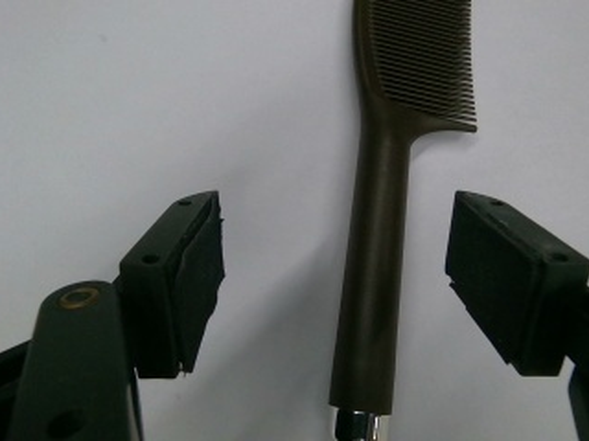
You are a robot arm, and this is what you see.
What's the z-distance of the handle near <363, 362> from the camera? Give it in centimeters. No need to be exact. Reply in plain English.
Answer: From the lens, the handle near <363, 362> is about 12 centimeters away.
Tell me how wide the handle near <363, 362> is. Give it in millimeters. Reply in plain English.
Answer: Side to side, the width of the handle near <363, 362> is about 18 millimeters.
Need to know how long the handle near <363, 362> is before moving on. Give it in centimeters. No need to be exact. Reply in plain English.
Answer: The span of the handle near <363, 362> along its longest direction is 10 centimeters.
